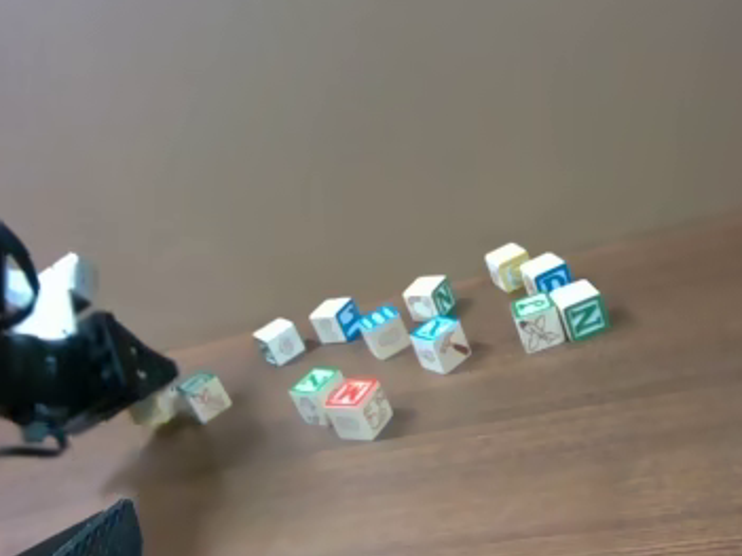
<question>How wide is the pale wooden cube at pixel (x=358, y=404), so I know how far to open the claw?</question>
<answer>~4.0 centimetres</answer>
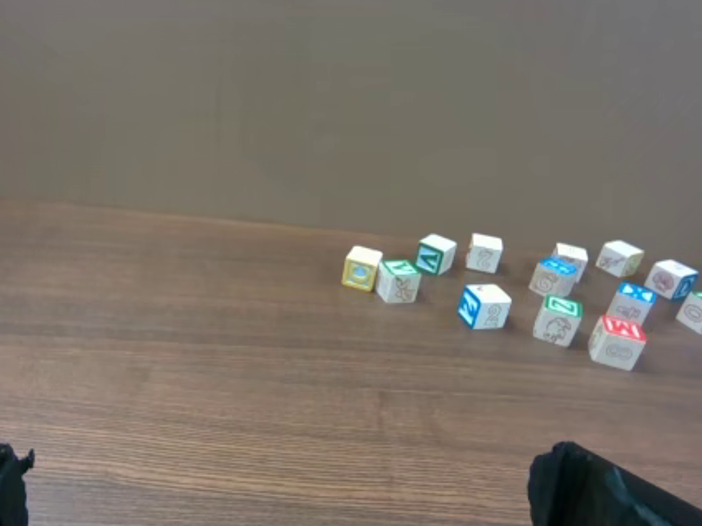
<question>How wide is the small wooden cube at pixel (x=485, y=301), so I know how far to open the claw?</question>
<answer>~4.1 centimetres</answer>
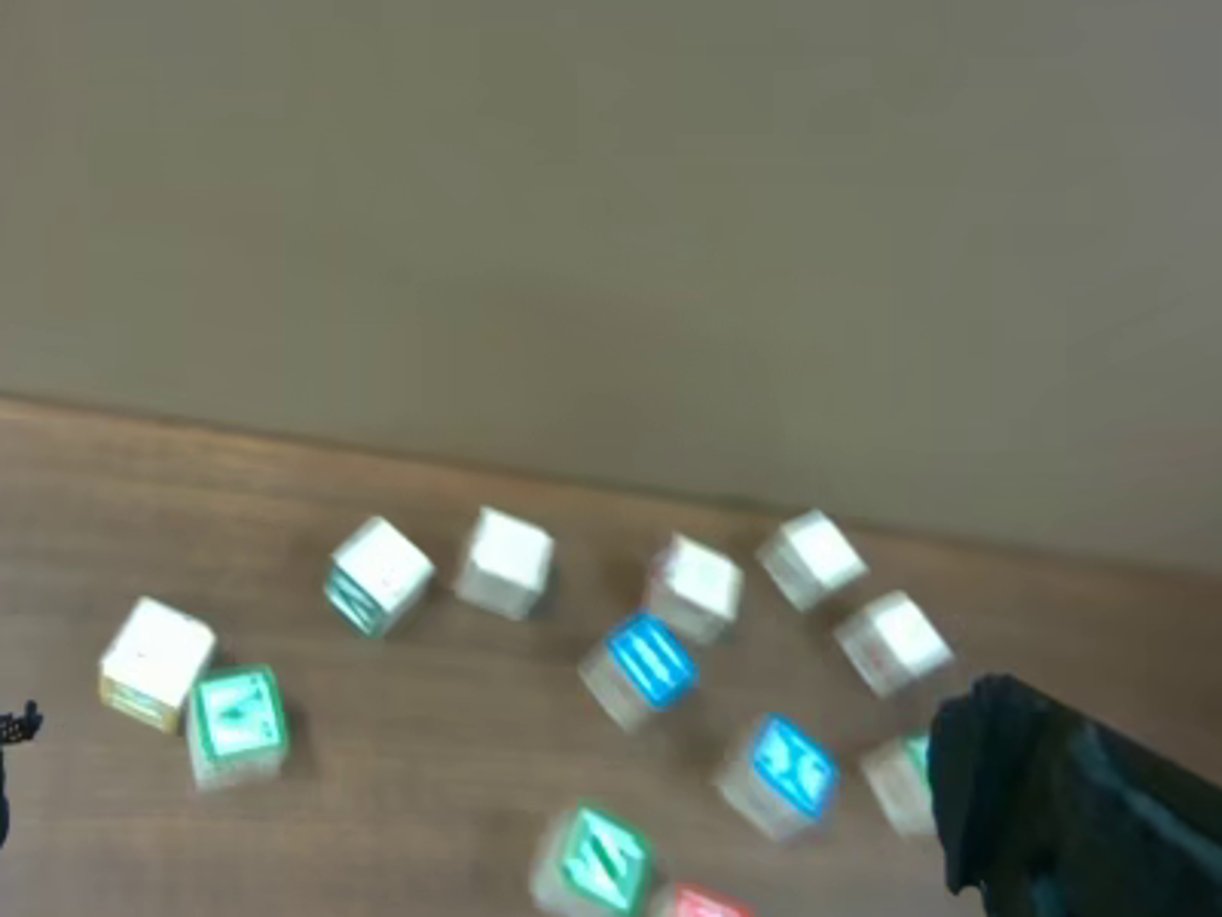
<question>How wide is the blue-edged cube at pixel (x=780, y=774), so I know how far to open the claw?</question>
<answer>~4.1 centimetres</answer>
